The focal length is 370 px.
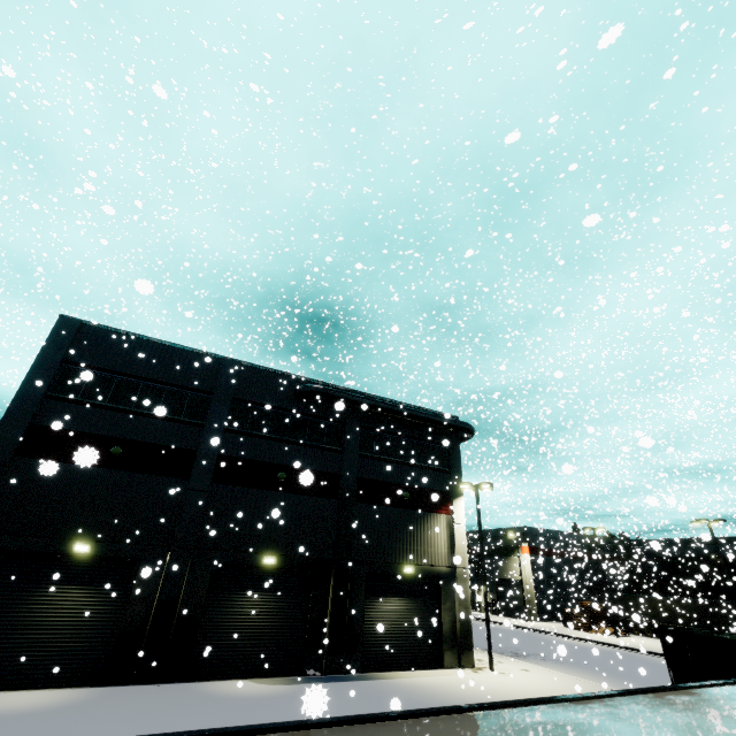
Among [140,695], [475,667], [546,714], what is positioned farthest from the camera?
[475,667]

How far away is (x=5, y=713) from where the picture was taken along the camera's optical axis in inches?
444

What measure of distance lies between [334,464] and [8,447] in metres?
14.9

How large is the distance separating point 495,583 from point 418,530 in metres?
39.6

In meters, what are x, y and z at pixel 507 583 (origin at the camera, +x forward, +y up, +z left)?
(51.19, -29.99, -19.44)

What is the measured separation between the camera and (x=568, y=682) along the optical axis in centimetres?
1881

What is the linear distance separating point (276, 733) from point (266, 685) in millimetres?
18188

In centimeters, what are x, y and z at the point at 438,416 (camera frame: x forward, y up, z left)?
(2541, -337, -488)

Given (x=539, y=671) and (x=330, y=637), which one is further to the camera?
(x=539, y=671)

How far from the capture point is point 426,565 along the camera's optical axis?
21688 millimetres

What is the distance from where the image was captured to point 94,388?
59.9 feet

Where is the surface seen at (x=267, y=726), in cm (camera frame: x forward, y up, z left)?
(177, -172, 48)

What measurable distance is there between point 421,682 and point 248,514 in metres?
11.3

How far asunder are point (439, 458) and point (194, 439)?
1573 cm

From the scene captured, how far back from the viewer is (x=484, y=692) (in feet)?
53.3

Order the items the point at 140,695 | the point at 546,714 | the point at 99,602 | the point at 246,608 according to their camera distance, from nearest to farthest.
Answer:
1. the point at 546,714
2. the point at 140,695
3. the point at 99,602
4. the point at 246,608

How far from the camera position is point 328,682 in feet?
53.5

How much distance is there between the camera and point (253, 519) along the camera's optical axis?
18875 mm

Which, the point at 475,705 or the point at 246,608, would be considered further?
the point at 246,608

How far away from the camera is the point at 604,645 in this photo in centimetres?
3231

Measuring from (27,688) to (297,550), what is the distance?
10.8m

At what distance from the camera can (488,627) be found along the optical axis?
2105 cm

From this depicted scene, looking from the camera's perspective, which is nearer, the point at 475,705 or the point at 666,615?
the point at 475,705
